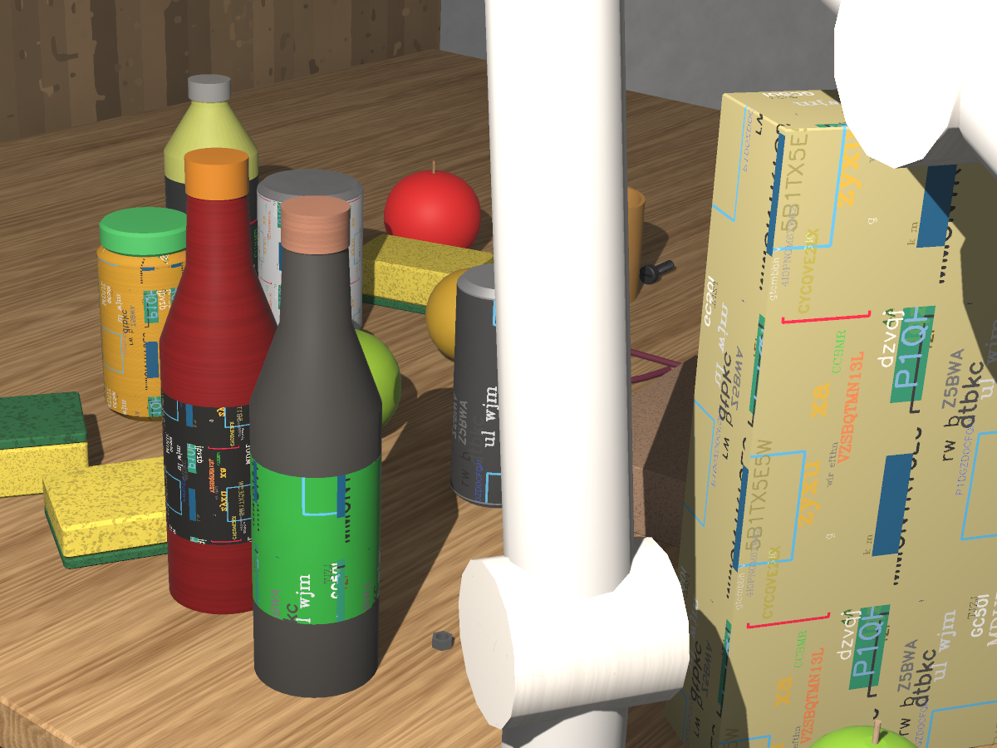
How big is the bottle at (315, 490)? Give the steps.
Physical size ≈ 23.6 cm
Edge pixels: (315, 195), (315, 697)
Size in pixels = 697 − 195 = 502 px
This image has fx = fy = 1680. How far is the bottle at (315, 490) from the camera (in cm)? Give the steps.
Distance = focal length × physical size ÷ size in pixels = 1680 × 23.6 ÷ 502 = 79.0 cm
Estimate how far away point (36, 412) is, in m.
0.980
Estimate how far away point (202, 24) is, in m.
1.800
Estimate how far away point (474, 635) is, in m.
0.638
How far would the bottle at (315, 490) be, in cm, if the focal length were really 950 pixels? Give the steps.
Distance = focal length × physical size ÷ size in pixels = 950 × 23.6 ÷ 502 = 44.7 cm
